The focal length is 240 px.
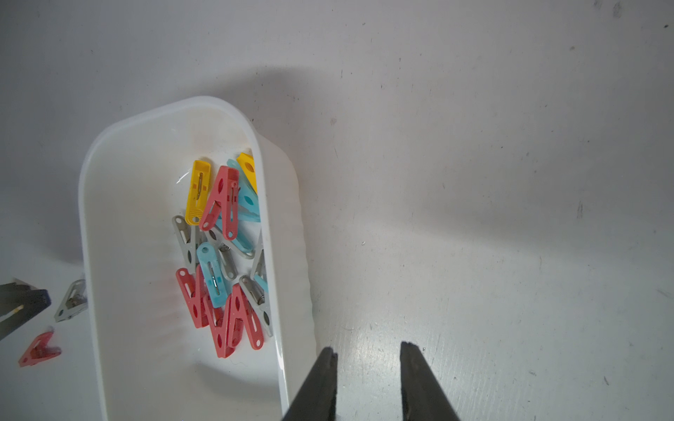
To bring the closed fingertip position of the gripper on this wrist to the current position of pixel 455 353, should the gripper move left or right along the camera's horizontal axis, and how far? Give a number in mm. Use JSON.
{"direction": "right", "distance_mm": 77}

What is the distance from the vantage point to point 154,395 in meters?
0.19

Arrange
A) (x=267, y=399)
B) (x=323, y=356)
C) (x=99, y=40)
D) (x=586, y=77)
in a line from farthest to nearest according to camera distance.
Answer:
(x=99, y=40), (x=267, y=399), (x=586, y=77), (x=323, y=356)

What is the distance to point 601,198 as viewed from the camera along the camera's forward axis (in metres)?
0.15

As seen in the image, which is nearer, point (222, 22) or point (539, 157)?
point (539, 157)

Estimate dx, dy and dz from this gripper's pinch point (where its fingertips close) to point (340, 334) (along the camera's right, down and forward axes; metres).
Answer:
(-0.006, 0.040, 0.097)

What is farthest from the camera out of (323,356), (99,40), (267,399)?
(99,40)

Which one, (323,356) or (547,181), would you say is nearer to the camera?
(323,356)

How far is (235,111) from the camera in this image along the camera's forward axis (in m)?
0.14

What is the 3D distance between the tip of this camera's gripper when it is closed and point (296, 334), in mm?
79

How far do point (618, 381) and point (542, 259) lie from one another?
0.268 ft

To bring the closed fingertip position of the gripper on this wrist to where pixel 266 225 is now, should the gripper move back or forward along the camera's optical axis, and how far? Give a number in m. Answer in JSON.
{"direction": "forward", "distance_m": 0.047}

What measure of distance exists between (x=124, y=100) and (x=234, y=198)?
0.560 ft

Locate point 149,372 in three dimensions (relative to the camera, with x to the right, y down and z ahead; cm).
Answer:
(-16.1, 12.2, 19.6)

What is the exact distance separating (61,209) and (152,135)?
201mm

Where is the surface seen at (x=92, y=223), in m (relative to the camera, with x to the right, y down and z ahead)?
(-0.193, 0.006, 0.182)

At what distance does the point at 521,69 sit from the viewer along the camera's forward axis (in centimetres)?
15.7

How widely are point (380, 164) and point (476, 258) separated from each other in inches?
3.65

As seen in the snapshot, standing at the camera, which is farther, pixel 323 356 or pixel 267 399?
pixel 267 399

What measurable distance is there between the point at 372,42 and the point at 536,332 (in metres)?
0.23

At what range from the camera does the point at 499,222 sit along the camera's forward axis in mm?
162

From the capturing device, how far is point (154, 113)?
16.2 centimetres

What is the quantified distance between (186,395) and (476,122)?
0.32 metres

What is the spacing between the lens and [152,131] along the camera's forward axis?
175mm

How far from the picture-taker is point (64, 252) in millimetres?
269

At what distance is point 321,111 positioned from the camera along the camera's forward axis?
191 mm

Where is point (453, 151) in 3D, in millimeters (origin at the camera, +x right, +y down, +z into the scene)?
(80, -42, 168)
